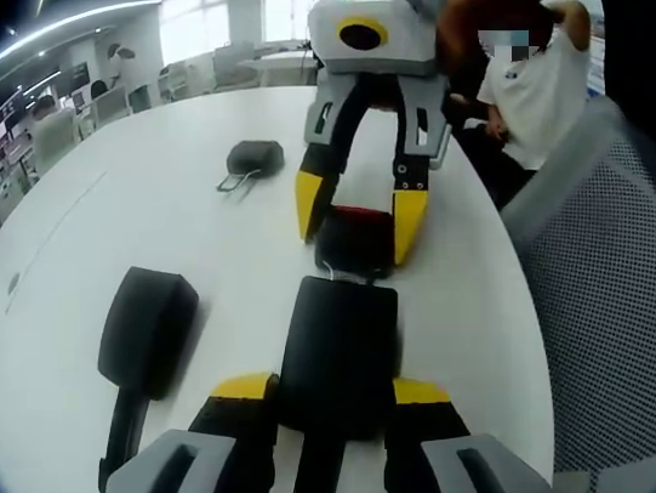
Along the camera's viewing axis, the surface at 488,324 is 5.6 inches out.
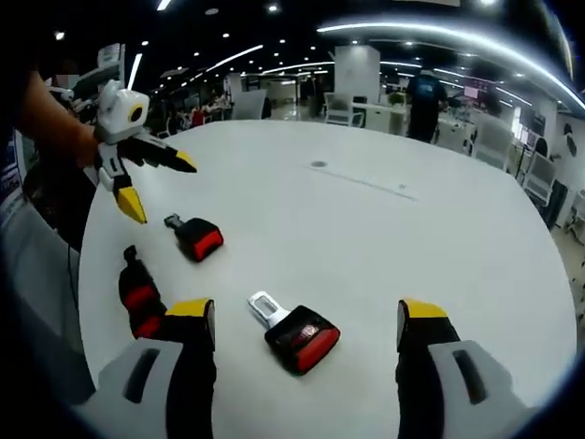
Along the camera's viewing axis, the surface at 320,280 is 8.6 inches out.
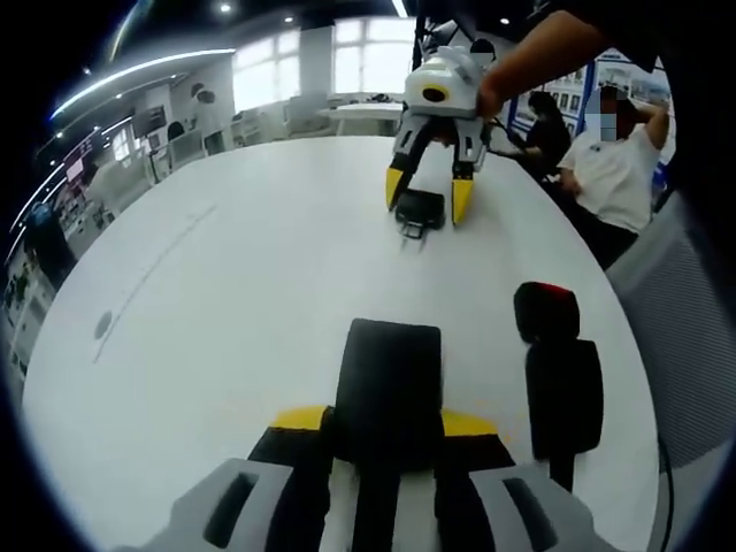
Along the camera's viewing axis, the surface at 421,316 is 6.7 inches out.
